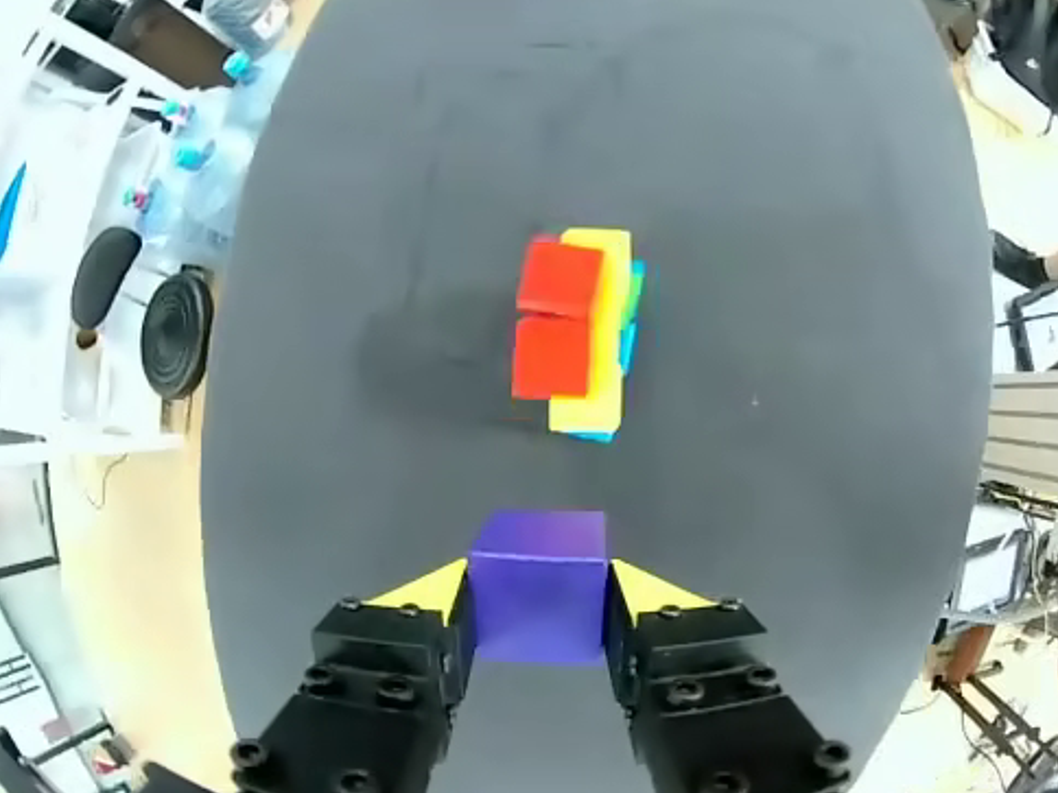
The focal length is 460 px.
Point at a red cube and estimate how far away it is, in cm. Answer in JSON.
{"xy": [551, 344], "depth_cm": 17.9}
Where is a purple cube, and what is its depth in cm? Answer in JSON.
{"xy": [538, 569], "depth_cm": 9.1}
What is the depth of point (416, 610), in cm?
7.7
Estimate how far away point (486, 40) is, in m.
0.31
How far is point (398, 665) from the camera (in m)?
0.07
